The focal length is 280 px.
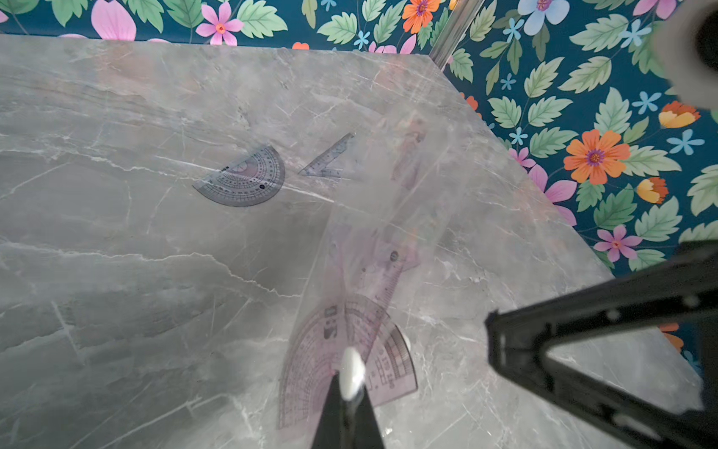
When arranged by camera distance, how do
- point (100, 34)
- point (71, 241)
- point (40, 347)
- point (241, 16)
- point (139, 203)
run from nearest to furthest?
point (40, 347)
point (71, 241)
point (139, 203)
point (100, 34)
point (241, 16)

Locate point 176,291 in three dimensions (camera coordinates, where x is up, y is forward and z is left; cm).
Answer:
(-5.0, 22.1, 14.4)

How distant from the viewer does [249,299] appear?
0.239 metres

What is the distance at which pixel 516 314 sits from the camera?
0.088 metres

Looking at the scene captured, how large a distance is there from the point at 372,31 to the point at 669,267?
58.0 cm

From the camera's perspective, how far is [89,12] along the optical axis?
31.8 cm

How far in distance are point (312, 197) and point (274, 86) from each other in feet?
0.580

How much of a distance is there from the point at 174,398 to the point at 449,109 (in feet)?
1.820

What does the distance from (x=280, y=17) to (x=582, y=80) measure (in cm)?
50.6

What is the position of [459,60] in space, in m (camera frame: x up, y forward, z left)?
(0.347, 0.645, -0.225)

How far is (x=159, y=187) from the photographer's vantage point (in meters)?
0.258

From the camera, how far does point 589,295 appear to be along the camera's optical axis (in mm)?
77

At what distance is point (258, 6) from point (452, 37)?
421 millimetres

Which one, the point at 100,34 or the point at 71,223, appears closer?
the point at 71,223

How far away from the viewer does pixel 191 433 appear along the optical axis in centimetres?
18.3

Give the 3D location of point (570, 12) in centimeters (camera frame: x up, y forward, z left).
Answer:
(32.9, 48.0, -35.0)

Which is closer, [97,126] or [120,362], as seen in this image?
[120,362]

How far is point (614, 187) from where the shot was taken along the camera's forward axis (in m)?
0.494

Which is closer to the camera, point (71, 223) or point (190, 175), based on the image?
point (71, 223)

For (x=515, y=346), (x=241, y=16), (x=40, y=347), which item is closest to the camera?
(x=515, y=346)

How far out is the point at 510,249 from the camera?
1.314 ft

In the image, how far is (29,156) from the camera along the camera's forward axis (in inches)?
9.04

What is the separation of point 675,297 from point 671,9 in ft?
1.842
